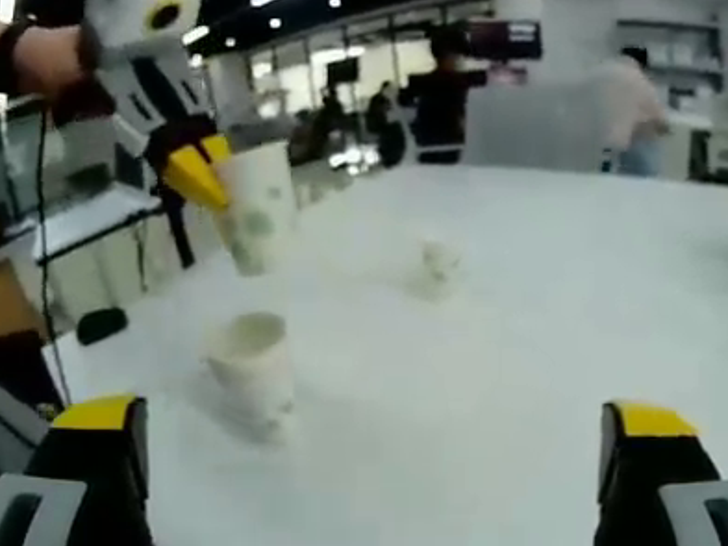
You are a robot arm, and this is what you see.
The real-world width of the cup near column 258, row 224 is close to 56mm.
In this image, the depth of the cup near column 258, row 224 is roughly 256mm.
